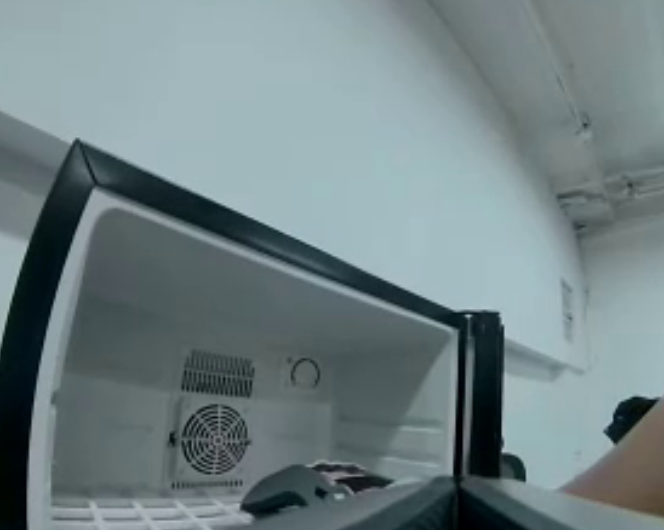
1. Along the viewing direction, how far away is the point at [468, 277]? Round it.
Approximately 5 feet.
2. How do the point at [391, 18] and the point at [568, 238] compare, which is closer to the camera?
The point at [391, 18].
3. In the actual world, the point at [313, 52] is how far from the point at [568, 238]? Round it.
Approximately 9 feet.
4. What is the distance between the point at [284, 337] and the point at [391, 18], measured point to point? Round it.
Approximately 5 feet.
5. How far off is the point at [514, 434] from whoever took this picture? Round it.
Approximately 6 feet.
